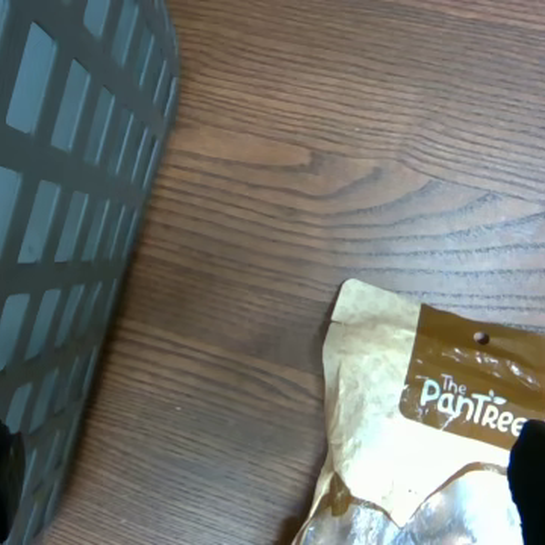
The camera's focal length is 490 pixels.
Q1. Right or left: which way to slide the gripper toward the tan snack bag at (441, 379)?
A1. right

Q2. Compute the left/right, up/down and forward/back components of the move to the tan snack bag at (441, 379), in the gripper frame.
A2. 9.6 cm right, 8.3 cm down, 12.7 cm forward

